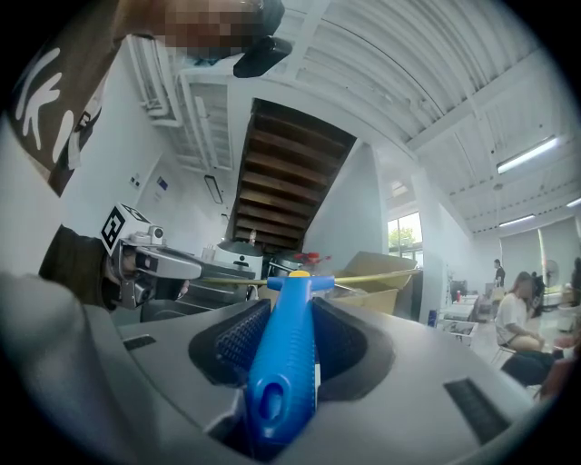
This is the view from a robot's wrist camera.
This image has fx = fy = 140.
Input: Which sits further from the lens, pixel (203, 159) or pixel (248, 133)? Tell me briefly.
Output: Pixel (203, 159) is more distant.
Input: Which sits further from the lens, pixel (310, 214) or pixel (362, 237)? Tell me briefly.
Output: Pixel (310, 214) is more distant.
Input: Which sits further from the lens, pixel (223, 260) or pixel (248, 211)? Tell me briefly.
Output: Pixel (248, 211) is more distant.
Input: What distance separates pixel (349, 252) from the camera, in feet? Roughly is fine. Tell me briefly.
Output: Approximately 5 feet.
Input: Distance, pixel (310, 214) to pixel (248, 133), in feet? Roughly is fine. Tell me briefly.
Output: Straight line: 5 feet.
